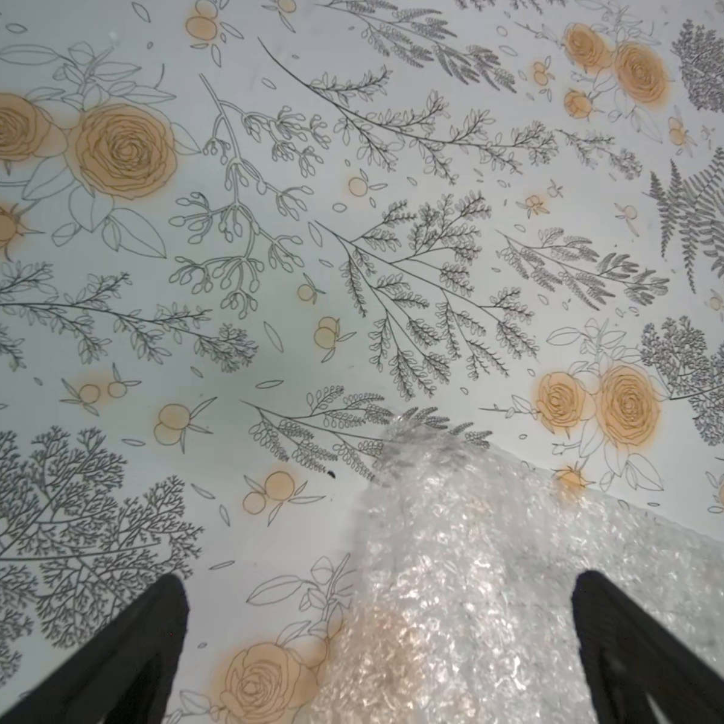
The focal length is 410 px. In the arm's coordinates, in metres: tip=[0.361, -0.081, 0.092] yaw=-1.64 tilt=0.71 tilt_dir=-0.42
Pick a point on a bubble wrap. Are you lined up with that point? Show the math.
Bubble wrap: at (455, 644)
Where the gripper would land if lowered vertically: (323, 528)
Offset right in the image: about 0.057 m
Offset up in the image: about -0.047 m
Image right, in the arm's axes = (cos(yaw), sin(yaw)) = (cos(-1.64), sin(-1.64)) = (-0.069, -0.998)
Image up, in the arm's axes = (-sin(yaw), cos(yaw)) = (0.998, -0.069)
Move = offset right * image right + offset up * image up = 0.057 * (-0.069, -0.998) + (-0.047) * (0.998, -0.069) = (-0.051, -0.054) m
New position = tip + move = (0.361, -0.081) + (-0.051, -0.054) = (0.310, -0.135) m
Distance to move = sqrt((-0.051)^2 + (-0.054)^2) = 0.074 m
Lined up (within 0.02 m)? 0.074 >= 0.02, so no
